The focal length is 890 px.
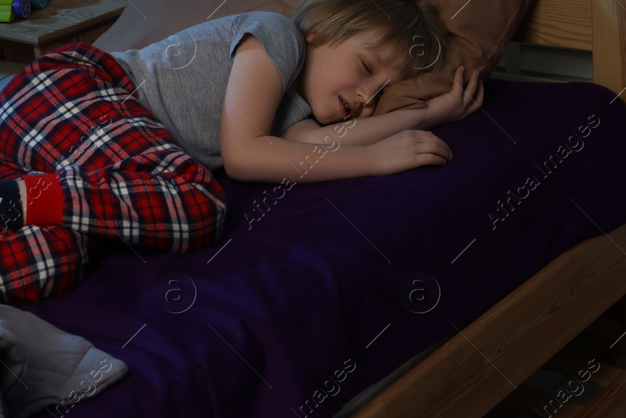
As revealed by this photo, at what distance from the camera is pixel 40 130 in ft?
3.85

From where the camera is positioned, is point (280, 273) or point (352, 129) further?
point (352, 129)

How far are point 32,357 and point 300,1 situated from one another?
2.77ft

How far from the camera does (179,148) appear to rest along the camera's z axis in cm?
115

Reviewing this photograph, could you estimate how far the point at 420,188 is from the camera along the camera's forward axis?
1.14m

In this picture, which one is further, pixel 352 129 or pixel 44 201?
pixel 352 129

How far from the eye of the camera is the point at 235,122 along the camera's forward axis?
1220mm

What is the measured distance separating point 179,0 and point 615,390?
38.8 inches

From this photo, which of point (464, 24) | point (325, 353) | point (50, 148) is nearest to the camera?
point (325, 353)

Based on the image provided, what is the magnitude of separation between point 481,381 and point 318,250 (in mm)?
312

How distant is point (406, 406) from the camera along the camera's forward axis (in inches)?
41.0

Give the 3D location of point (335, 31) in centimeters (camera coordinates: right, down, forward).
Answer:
(3, -26, 132)

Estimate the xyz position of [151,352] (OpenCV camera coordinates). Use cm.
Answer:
(-15, 14, 86)

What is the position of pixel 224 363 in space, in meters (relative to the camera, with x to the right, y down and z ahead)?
(-0.09, 0.15, 0.87)

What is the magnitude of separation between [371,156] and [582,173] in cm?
32

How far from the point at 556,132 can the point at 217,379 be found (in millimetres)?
680

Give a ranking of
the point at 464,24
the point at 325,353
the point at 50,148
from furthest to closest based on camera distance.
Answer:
the point at 464,24 > the point at 50,148 > the point at 325,353

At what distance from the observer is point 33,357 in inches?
32.2

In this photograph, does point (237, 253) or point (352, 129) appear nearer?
point (237, 253)

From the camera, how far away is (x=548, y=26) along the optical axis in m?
1.47

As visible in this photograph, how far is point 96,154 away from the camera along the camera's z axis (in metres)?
1.13

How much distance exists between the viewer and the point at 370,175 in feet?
4.00

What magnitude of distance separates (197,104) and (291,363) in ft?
1.76
